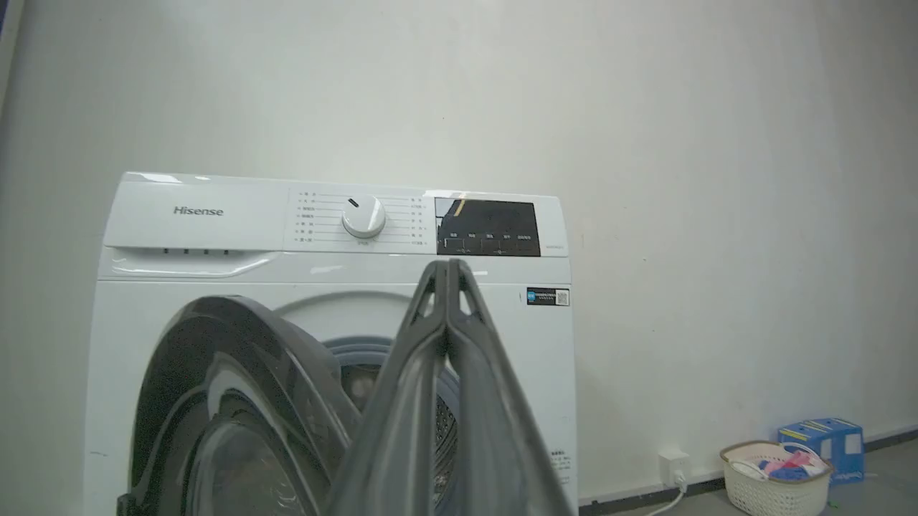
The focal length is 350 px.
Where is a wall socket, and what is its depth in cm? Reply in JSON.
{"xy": [674, 457], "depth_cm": 108.4}
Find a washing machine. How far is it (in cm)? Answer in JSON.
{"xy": [262, 269], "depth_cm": 44.1}
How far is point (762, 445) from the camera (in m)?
1.119
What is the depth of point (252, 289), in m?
0.434
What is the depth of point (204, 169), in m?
0.938
